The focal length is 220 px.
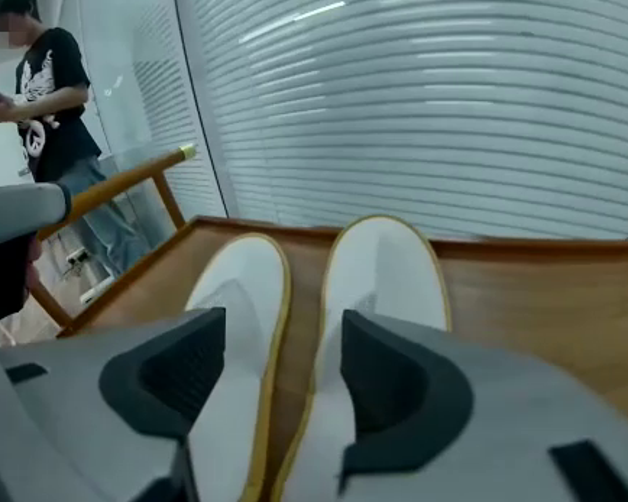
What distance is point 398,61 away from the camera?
9.48 inches

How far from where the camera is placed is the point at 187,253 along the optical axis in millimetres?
284

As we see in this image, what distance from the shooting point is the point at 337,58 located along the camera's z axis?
0.267 metres

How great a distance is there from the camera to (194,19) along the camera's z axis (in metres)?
0.278

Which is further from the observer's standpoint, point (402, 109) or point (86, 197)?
point (402, 109)

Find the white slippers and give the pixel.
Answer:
(389, 268)

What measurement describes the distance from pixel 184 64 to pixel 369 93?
0.451 meters

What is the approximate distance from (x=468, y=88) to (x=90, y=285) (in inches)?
79.96

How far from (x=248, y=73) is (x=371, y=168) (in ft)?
1.037

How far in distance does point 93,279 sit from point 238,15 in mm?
1838

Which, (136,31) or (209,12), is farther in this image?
(136,31)

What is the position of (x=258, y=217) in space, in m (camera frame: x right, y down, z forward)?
(-0.155, -0.091, 0.594)

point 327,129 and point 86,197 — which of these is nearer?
point 86,197

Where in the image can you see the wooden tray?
[563,310]

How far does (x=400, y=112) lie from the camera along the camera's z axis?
290 mm

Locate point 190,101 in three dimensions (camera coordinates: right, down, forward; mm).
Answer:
(-308, -368, 411)

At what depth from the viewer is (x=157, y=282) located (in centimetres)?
24.8

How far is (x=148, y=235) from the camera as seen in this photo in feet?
4.198

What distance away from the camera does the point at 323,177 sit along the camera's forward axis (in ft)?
1.395
